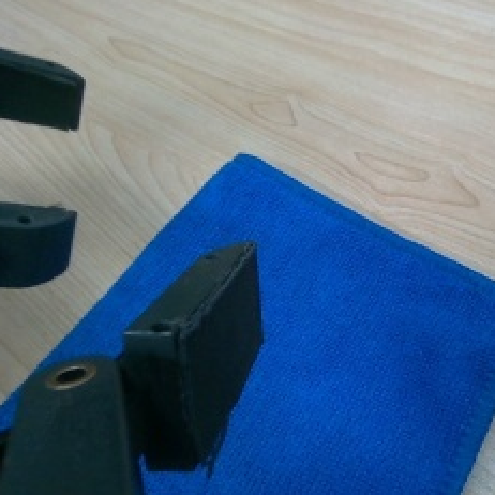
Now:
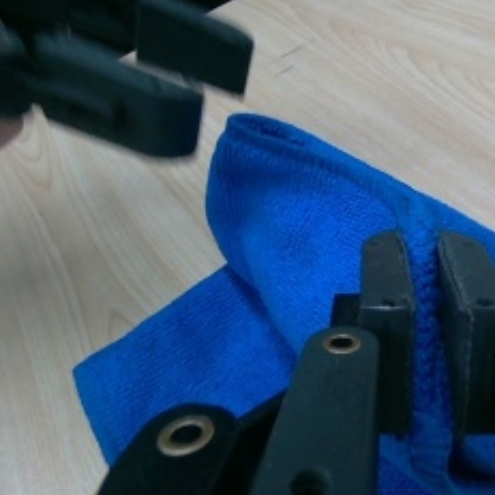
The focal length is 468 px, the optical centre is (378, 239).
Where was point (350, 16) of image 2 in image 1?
hidden
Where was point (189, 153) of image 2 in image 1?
moved
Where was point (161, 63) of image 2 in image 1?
moved
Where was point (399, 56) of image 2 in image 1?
[101, 142]
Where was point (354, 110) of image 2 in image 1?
hidden
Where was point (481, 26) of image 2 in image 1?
[203, 87]
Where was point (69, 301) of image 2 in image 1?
out of view
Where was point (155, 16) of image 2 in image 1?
moved
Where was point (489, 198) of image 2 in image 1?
hidden
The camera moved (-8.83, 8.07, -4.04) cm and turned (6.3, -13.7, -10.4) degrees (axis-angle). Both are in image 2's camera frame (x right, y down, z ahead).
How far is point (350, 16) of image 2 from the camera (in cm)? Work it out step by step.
In image 1: hidden, so can't triangulate
Depth by eye: about 37.0 cm
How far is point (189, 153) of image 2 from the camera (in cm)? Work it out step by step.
In image 1: it moved, so can't triangulate
Depth by eye: about 13.7 cm
